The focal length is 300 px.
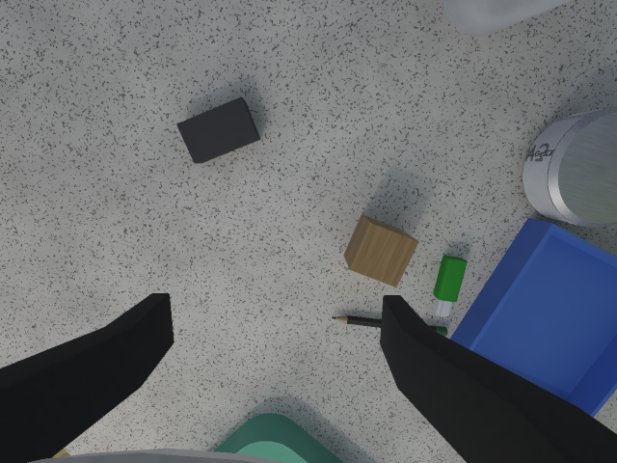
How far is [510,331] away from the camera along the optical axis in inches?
10.77

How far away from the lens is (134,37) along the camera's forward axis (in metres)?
0.22

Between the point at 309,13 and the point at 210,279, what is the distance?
224mm

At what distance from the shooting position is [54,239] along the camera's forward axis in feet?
0.84

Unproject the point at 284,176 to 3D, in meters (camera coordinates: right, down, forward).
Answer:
(-0.019, -0.045, 0.246)

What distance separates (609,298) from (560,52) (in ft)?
0.70

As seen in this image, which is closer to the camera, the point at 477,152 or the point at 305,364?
the point at 477,152

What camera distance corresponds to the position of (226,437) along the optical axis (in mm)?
302

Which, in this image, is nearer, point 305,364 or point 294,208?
point 294,208

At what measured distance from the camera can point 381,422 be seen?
298mm

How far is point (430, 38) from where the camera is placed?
22.5 centimetres

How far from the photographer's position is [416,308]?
10.70 inches

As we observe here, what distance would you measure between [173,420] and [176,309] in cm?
12.0

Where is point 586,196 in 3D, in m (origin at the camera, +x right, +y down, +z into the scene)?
(0.199, -0.025, 0.215)

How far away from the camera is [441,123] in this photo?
238mm

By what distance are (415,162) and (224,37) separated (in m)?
0.17
